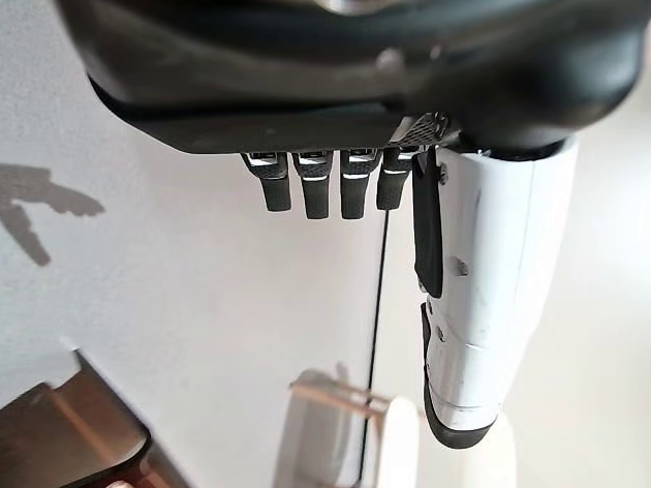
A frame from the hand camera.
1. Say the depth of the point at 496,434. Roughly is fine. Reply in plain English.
Maybe 95 cm.
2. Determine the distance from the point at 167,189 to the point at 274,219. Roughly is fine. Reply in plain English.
roughly 33 cm
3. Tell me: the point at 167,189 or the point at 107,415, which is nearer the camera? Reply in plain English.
The point at 107,415, I think.
